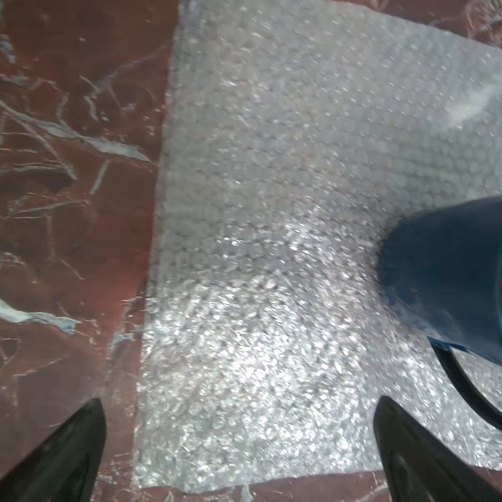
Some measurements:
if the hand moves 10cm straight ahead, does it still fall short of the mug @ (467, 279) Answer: no
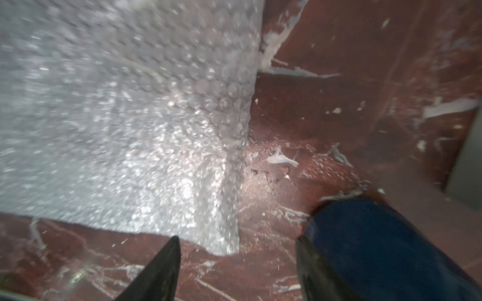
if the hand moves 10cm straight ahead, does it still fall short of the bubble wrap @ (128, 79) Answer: no
